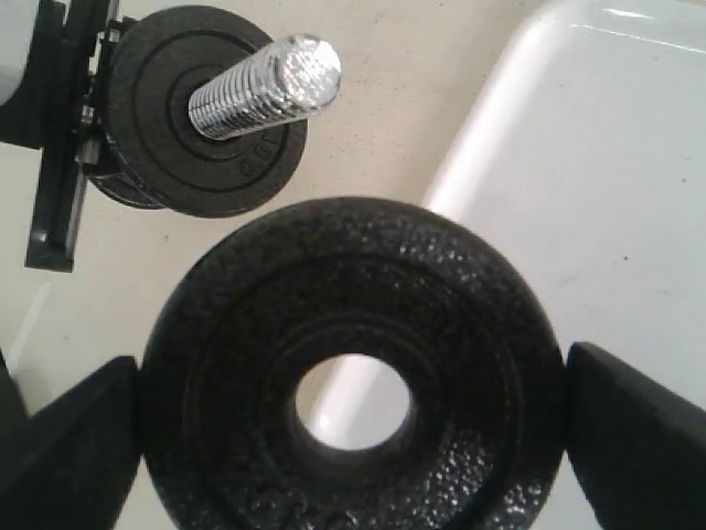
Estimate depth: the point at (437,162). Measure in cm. 29.0 cm
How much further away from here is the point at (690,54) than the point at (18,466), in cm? 15.7 cm
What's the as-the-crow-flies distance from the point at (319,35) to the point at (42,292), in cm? 37.2 cm
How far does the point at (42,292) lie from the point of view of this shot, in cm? 53.1 cm
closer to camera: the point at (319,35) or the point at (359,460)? the point at (359,460)
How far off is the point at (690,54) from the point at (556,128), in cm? 5.7 cm
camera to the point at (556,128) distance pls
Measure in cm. 25.3 cm
